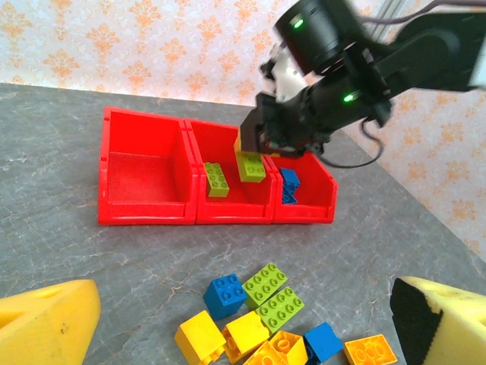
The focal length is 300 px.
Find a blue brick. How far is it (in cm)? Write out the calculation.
Location: (225, 296)
Endpoints: (218, 278), (232, 314)
Apparent span = sqrt((232 - 218)**2 + (314 - 278)**2) = 39 px
Actual span ~ 4.5 cm
Depth = focal length * actual span / apparent span = 300 * 4.5 / 39 = 34.6 cm
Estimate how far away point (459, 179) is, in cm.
71.1
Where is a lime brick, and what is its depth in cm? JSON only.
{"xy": [218, 189], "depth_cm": 48.1}
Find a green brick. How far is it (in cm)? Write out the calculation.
Location: (269, 279)
Endpoints: (254, 276), (270, 295)
Apparent span = sqrt((270 - 254)**2 + (295 - 276)**2) = 25 px
Actual span ~ 3.1 cm
Depth = focal length * actual span / apparent span = 300 * 3.1 / 25 = 37.2 cm
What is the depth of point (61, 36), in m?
0.54
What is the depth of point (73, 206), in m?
0.39
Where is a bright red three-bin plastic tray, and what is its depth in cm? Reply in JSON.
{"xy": [154, 155], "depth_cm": 51.2}
